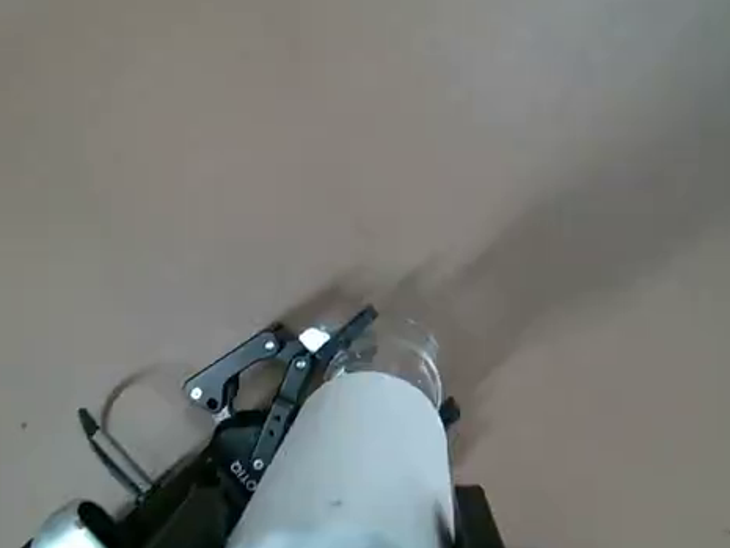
Q: I need to know: is the surface at x=74, y=93 nearer the camera than the white lid at x=341, y=523 is? Write 1 for yes and 0 for no.
A: 0
Q: How far is the surface at x=165, y=153 from me, looking through this camera?
A: 372 mm
Q: Straight-line distance, the surface at x=168, y=537 to the white lid at x=341, y=523?
A: 35 mm
Q: Range to the surface at x=292, y=547?
A: 115 mm
